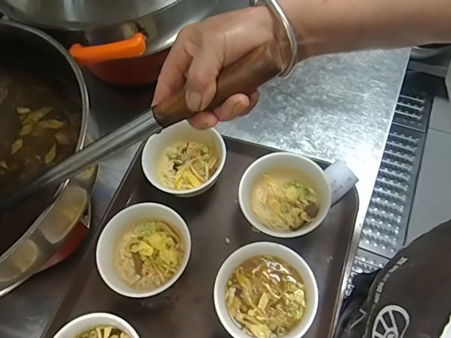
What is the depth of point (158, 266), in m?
0.508
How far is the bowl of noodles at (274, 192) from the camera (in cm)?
56.0
